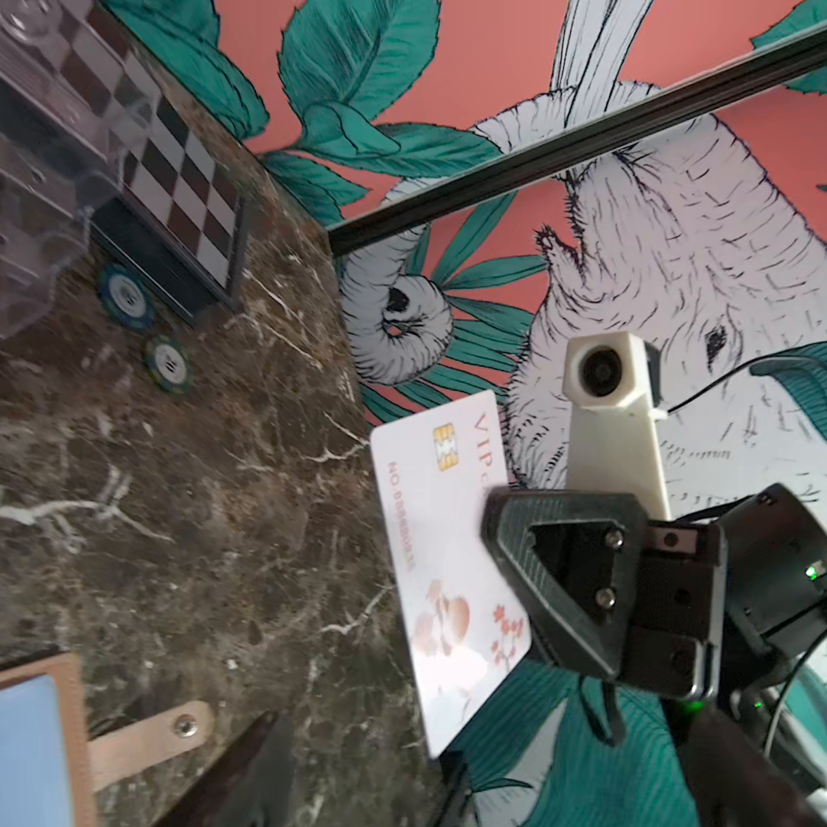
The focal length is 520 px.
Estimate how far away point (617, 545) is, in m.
0.20
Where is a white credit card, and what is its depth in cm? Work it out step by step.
Position in the image: (440, 450)
Endpoints: (431, 409), (484, 701)
Span in the image = sqrt((484 - 431)**2 + (701 - 409)**2) = 297 px
Actual span ~ 8.3 cm
Distance = focal length * actual span / span in the image = 520 * 8.3 / 297 = 14.5 cm
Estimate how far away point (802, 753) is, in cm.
30.1
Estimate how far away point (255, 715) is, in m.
0.36
